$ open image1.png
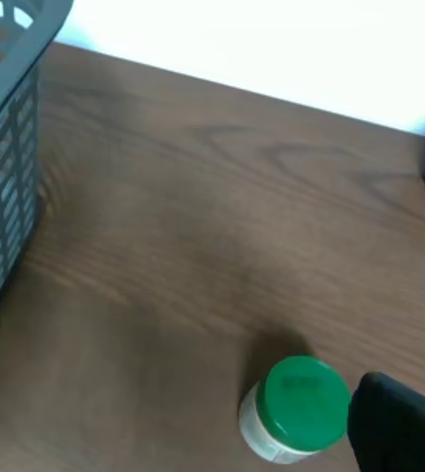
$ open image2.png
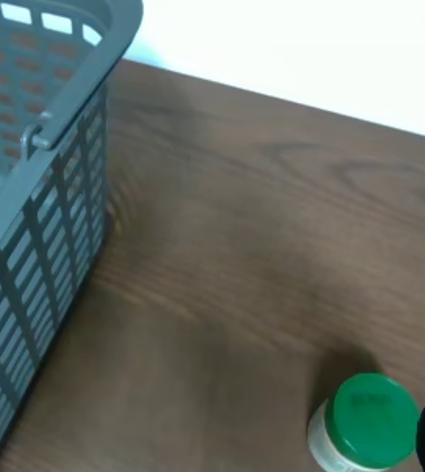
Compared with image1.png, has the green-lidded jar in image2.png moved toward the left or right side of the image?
right
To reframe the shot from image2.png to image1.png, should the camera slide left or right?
right
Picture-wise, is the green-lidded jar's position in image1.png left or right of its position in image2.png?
left
